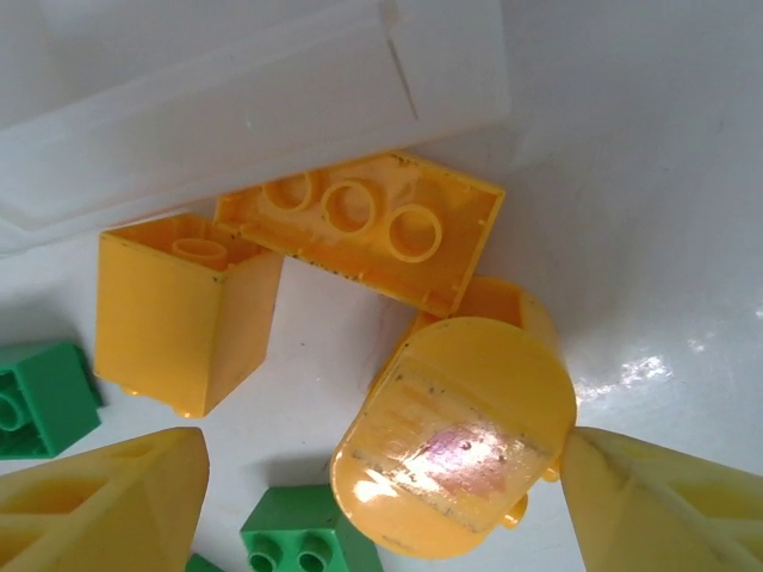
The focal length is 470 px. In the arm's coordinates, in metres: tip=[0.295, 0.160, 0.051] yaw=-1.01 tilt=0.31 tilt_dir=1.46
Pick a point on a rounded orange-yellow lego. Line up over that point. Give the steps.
Rounded orange-yellow lego: pixel (459, 430)
Spot straight below the gripper: (391, 438)
Offset right in the image: about 0.015 m
Offset up in the image: about 0.005 m
Image right, in the arm's axes = (cos(yaw), sin(yaw)) = (cos(-1.01), sin(-1.01)) = (0.532, -0.847)
Image up, in the arm's axes = (-sin(yaw), cos(yaw)) = (0.847, 0.532)
Move = offset right * image right + offset up * image up = 0.015 * (0.532, -0.847) + 0.005 * (0.847, 0.532) = (0.012, -0.010) m
New position = tip + move = (0.295, 0.160) + (0.012, -0.010) = (0.307, 0.150) m
Length of the move = sqrt(0.012^2 + (-0.010)^2) = 0.016 m
Lined up to begin with (within 0.02 m)? 0.016 < 0.02, so yes
